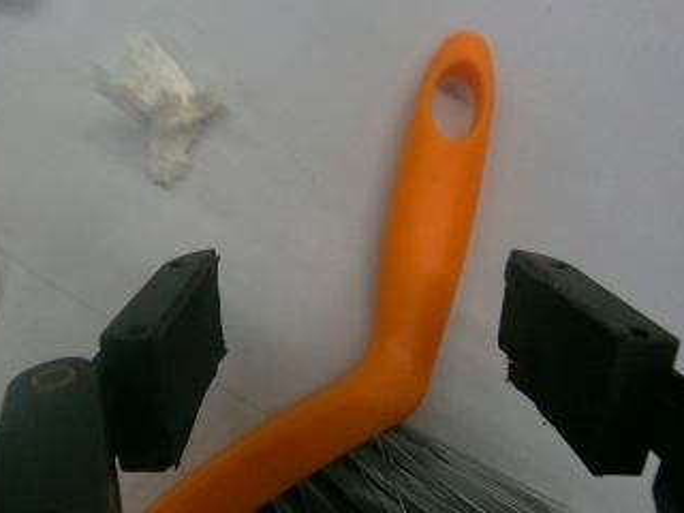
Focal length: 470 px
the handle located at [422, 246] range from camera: 5.1 in.
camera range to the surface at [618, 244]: 5.8 in.
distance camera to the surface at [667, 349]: 2.7 in.
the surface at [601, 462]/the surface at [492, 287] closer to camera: The surface at [601, 462].
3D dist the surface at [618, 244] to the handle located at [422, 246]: 2.6 in.
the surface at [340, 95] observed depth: 5.9 in.
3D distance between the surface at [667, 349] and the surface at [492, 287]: 3.0 in.
